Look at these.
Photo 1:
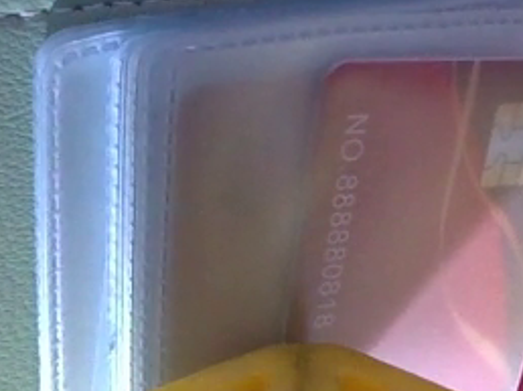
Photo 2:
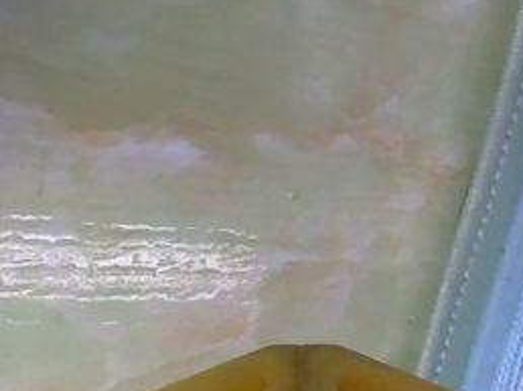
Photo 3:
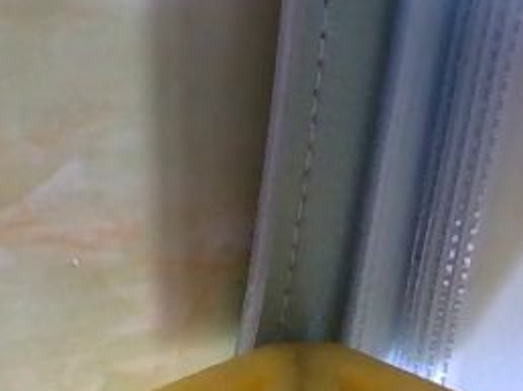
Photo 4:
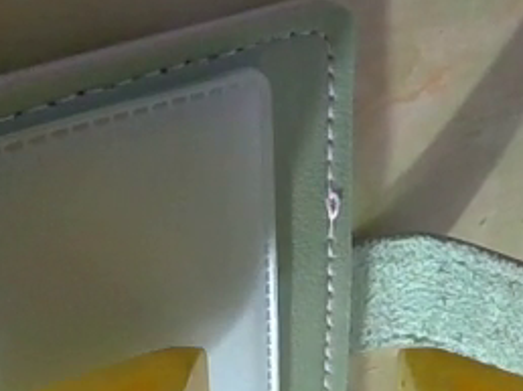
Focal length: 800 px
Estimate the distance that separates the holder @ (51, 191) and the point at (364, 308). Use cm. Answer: 6.2
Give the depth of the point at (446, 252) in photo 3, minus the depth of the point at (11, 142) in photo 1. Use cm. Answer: 2.1
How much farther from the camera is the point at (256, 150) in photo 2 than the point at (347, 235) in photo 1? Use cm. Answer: 3.7
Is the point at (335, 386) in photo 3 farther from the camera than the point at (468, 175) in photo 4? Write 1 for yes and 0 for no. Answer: 0
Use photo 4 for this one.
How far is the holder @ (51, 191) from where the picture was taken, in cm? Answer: 7.9
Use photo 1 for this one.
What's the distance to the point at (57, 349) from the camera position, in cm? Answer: 8.4
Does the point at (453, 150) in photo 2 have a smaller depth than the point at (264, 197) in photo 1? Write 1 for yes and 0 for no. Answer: 0
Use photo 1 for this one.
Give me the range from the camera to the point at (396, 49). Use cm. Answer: 8.5
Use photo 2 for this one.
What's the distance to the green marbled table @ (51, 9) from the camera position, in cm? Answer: 10.5
